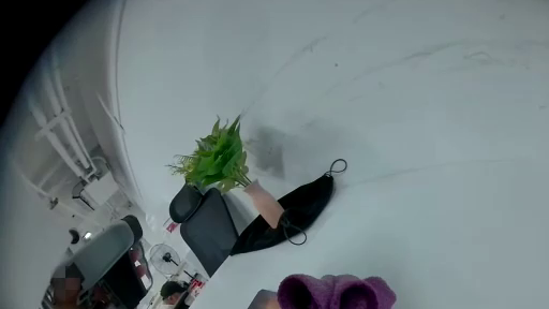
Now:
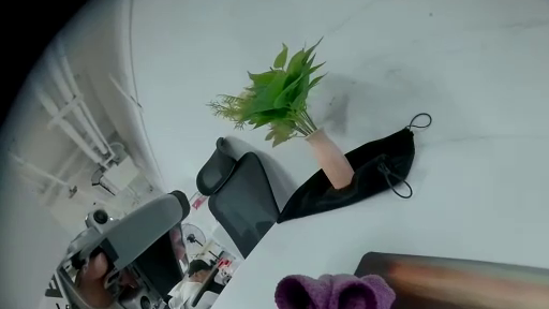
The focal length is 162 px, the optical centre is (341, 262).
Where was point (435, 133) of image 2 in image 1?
[352, 174]
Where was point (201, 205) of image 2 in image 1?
[174, 230]
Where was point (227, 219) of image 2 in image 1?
[197, 244]
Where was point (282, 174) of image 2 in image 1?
[241, 206]
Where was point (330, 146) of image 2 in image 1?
[265, 195]
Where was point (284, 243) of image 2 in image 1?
[230, 275]
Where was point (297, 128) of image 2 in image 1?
[238, 181]
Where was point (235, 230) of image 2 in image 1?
[203, 254]
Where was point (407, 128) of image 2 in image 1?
[327, 173]
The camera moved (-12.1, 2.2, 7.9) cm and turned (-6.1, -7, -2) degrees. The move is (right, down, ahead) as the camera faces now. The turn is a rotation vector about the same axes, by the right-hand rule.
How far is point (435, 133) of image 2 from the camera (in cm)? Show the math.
Same point in image 1: (352, 174)
Lens distortion: too large to triangulate
Depth ≈ 26.2 cm
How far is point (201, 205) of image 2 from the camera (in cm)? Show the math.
Same point in image 1: (174, 230)
Lens distortion: too large to triangulate
Depth ≈ 106.6 cm
